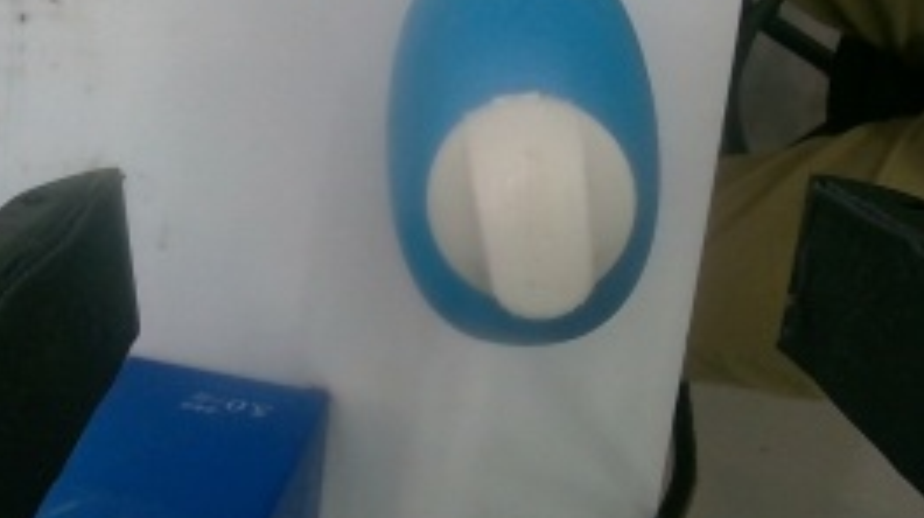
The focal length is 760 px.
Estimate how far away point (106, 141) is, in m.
0.33
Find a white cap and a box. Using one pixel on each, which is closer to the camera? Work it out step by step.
White cap: at (533, 201), depth ~ 11.3 cm
Box: at (183, 491), depth ~ 24.1 cm
Compare the depths: 11.3 < 24.1
Closer: white cap
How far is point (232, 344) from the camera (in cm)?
32.9
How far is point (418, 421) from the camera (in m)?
0.32
